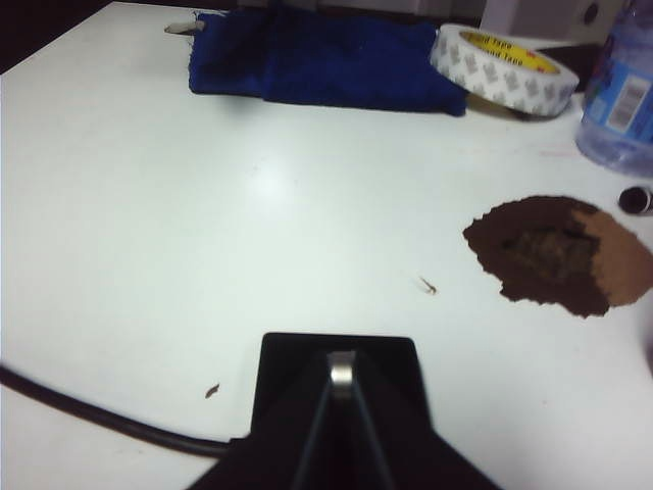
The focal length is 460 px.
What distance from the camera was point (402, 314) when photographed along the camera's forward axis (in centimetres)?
18.7

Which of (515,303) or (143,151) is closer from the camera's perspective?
(515,303)

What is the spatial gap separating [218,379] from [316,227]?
9.4 centimetres

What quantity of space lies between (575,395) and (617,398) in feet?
0.052

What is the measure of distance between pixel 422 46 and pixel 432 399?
33.8 cm

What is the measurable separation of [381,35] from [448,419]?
36.0 cm

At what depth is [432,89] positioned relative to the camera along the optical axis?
0.341m

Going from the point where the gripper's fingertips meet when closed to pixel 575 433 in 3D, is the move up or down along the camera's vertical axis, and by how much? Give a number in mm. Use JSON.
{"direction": "down", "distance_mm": 27}

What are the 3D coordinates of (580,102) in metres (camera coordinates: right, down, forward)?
(0.206, -0.117, 0.387)

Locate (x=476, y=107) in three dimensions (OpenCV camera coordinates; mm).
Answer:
(112, -106, 361)

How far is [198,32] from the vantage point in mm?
437

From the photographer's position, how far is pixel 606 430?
159 millimetres

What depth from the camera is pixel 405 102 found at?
34.1 cm

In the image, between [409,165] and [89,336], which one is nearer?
[89,336]

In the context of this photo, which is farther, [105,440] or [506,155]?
[506,155]

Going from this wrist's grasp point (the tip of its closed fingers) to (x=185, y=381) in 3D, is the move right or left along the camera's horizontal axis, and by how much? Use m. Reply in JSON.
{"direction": "left", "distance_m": 0.039}

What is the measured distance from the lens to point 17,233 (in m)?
0.208

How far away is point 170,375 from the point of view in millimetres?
154

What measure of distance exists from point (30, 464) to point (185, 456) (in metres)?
0.042

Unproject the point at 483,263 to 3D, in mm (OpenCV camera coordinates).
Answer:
(71, 9, 217)

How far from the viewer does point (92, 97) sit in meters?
0.320

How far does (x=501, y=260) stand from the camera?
22.0 centimetres

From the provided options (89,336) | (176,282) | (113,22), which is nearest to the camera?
(89,336)

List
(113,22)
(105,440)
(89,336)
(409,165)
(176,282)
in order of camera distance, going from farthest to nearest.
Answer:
(113,22), (409,165), (176,282), (89,336), (105,440)

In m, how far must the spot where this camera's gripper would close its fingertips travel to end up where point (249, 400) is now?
0.059

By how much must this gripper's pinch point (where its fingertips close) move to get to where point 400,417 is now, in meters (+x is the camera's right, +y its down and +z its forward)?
(0.019, -0.011, -0.025)

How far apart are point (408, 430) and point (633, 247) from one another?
0.750ft
